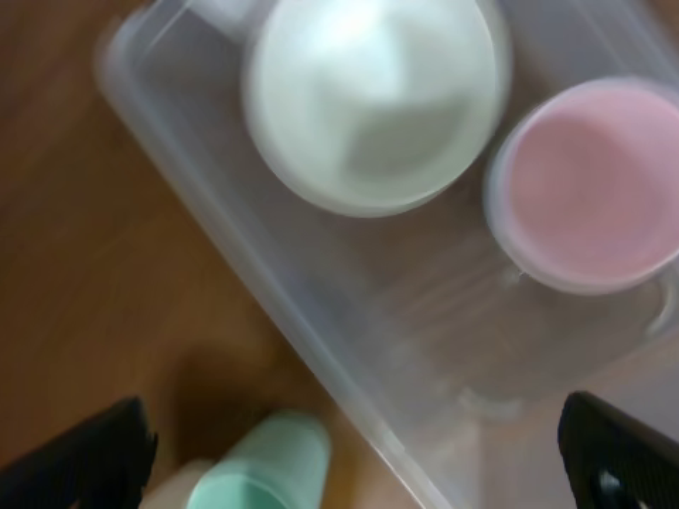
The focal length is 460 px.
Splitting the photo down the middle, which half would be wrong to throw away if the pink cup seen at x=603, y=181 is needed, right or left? Right
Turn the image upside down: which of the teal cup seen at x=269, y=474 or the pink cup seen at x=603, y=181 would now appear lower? The pink cup
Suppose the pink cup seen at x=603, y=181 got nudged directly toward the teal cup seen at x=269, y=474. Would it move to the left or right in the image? Left
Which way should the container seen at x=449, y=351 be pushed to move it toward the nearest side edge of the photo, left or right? Right
